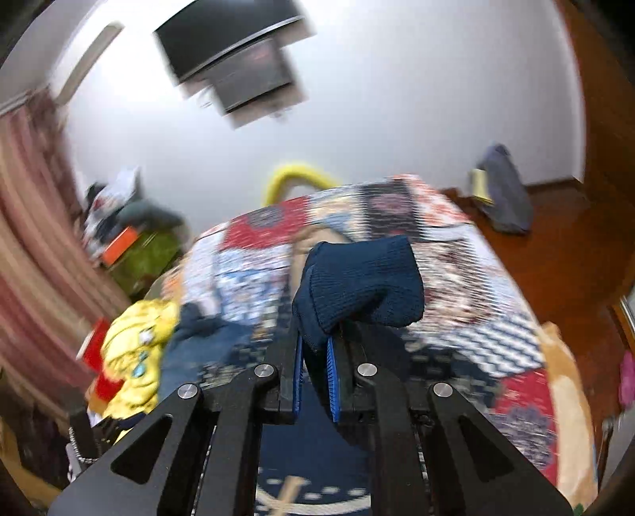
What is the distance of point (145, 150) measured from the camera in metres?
1.237

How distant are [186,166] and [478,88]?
1786 mm

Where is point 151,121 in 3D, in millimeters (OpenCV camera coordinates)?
(-988, -881, 1110)

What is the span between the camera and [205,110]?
1.086m

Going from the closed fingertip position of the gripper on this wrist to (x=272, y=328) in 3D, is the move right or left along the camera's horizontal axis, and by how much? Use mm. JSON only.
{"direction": "left", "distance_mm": 72}

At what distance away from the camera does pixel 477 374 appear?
8.74 inches

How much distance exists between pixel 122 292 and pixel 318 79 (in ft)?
6.250

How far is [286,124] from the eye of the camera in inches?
44.73

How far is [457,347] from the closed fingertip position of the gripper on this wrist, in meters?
0.274

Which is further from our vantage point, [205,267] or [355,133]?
[355,133]

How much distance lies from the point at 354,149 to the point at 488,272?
3.400 feet

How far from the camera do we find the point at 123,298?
4.745ft

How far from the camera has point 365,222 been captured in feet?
1.696

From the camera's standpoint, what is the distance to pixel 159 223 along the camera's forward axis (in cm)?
143.4

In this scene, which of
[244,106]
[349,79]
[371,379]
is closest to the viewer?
[371,379]

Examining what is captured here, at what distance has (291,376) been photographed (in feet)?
0.234

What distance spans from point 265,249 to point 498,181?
1213 mm

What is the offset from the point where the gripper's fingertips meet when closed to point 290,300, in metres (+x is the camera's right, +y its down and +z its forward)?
(-0.036, 0.034, 0.321)

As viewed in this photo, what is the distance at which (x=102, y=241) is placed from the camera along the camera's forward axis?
123.8 centimetres

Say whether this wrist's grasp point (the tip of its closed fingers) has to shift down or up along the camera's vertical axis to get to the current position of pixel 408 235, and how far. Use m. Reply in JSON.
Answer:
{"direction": "up", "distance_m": 0.096}

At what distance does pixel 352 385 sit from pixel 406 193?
616 millimetres

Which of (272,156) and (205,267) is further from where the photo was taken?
(272,156)

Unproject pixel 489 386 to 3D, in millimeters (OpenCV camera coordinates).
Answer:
(216, 149, 206)

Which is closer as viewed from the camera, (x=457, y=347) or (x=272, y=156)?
(x=457, y=347)

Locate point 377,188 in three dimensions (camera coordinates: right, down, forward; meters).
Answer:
(0.181, -0.197, 0.620)

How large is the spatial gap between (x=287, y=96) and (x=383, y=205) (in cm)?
89.8

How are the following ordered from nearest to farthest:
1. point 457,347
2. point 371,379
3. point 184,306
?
point 371,379
point 457,347
point 184,306
